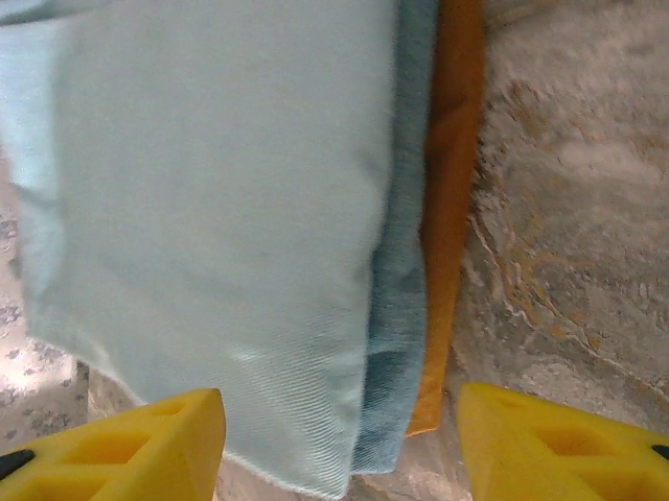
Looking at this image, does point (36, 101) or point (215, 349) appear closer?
point (215, 349)

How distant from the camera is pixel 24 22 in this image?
28.4 centimetres

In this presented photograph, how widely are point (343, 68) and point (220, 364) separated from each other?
137mm

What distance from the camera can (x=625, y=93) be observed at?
16.8 centimetres

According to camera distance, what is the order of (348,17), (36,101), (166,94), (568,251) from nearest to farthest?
(348,17) → (568,251) → (166,94) → (36,101)

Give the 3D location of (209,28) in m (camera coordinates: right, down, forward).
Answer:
(-0.062, -0.109, 0.199)

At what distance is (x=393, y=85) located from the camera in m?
0.16

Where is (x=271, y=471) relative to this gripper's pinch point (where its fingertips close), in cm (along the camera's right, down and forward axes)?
(-2.7, 5.2, 6.8)

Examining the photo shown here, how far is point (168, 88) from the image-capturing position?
0.22 metres

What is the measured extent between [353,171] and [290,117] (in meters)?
0.04

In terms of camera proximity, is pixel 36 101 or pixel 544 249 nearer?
pixel 544 249

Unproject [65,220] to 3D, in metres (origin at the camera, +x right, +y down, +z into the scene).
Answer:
(-0.211, -0.024, 0.315)

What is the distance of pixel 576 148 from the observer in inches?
7.07

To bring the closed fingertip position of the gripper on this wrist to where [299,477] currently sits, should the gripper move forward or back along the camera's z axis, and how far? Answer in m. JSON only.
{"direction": "forward", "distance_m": 0.063}

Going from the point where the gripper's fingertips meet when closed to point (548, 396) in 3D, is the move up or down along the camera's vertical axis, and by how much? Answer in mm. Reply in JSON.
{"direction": "down", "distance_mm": 32}

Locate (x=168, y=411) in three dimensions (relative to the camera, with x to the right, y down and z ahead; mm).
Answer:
(-33, 32, 80)

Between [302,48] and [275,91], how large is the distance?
0.069ft

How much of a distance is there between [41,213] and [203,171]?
0.21 m

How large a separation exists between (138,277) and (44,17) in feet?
0.66

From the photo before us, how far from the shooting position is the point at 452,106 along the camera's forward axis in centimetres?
19.5

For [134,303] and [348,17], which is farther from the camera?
[134,303]

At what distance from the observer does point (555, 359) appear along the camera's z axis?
0.611ft

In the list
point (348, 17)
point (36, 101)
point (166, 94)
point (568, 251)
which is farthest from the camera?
point (36, 101)

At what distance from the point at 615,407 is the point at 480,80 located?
15.9cm

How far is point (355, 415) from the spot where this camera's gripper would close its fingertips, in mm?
75

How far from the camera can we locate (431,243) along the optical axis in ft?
0.66

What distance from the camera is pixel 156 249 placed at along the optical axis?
236 mm
